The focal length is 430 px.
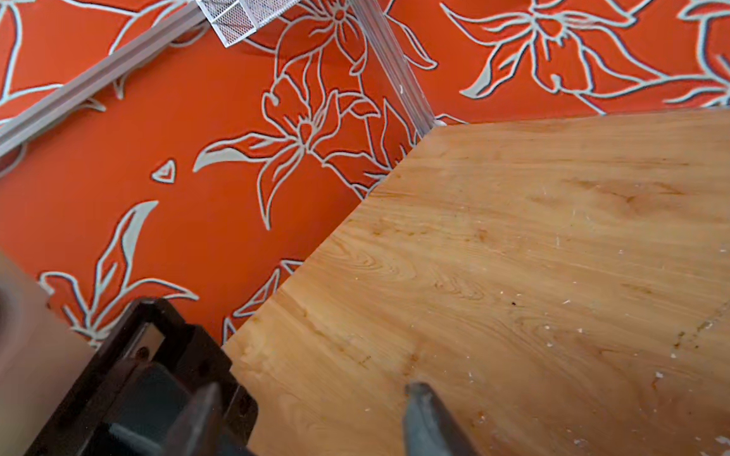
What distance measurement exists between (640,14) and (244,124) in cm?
58.0

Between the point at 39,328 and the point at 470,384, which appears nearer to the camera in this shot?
the point at 39,328

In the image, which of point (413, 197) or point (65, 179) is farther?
point (413, 197)

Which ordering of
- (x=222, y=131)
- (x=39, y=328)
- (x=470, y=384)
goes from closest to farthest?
(x=39, y=328), (x=470, y=384), (x=222, y=131)

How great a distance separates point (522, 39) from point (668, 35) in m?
0.182

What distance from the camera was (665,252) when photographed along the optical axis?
428 millimetres

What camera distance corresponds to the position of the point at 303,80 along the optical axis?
2.500 ft

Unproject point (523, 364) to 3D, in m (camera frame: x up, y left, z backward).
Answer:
(-0.109, -0.136, -0.416)

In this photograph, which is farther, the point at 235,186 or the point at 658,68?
the point at 235,186

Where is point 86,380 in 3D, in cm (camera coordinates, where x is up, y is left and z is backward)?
(-4.7, 9.4, -14.0)

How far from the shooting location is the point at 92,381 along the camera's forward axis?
0.142 metres

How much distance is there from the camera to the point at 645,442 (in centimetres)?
33.5

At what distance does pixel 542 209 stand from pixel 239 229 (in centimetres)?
47.4

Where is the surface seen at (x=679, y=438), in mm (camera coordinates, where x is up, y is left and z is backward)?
(-125, -202, -327)

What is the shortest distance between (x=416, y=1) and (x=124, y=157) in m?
0.556

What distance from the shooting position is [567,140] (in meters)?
0.624

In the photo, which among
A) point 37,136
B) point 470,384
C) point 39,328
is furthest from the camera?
point 37,136

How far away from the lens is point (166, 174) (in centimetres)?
64.6

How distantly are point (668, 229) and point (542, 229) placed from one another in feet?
0.376

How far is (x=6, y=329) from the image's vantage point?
9.4 centimetres

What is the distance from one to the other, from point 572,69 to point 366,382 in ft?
1.652

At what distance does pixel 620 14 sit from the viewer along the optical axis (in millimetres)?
548

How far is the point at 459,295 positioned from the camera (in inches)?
20.31
